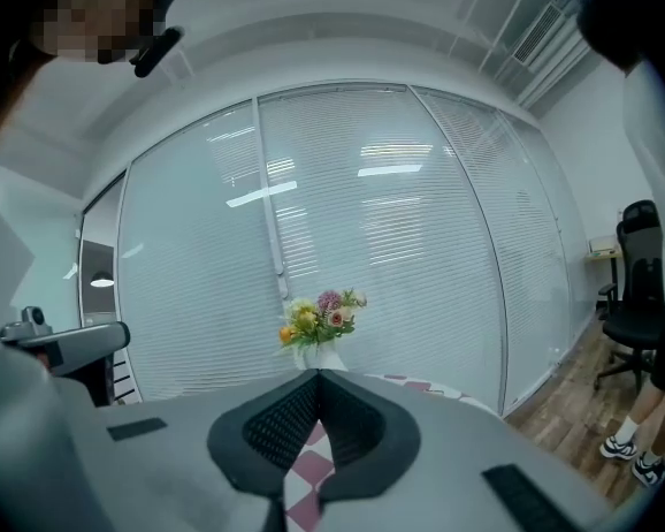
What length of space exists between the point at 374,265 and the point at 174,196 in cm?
109.8

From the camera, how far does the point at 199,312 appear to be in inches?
25.12

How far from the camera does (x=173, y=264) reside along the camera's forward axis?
0.66 metres

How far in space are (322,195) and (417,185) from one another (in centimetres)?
45.7

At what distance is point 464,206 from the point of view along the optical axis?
771mm

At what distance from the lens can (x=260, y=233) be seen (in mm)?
714

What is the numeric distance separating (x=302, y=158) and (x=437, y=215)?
700 mm

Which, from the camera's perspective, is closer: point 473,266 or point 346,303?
point 346,303

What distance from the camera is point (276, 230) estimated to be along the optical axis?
28.00 inches

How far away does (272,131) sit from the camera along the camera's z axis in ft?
2.64

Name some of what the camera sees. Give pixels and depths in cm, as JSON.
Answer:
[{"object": "flowers", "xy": [322, 316], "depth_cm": 45.3}]

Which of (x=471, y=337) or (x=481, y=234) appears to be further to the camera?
(x=481, y=234)

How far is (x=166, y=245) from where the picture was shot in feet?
2.20

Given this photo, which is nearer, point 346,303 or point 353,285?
point 346,303

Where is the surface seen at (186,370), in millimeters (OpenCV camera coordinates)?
(-700, 487, 584)

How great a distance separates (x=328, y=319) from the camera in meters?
0.41

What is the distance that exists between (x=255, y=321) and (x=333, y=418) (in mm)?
665

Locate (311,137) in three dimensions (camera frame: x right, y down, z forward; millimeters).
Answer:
(-102, -670, 803)
